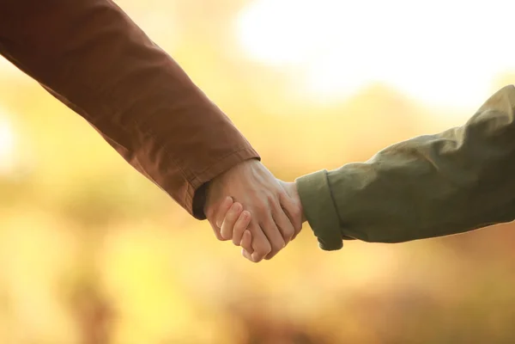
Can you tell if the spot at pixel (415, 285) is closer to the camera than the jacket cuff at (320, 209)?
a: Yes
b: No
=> b
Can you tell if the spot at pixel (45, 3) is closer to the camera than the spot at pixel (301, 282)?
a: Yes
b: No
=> a
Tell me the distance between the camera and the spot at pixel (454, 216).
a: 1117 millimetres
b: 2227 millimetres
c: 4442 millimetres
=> a
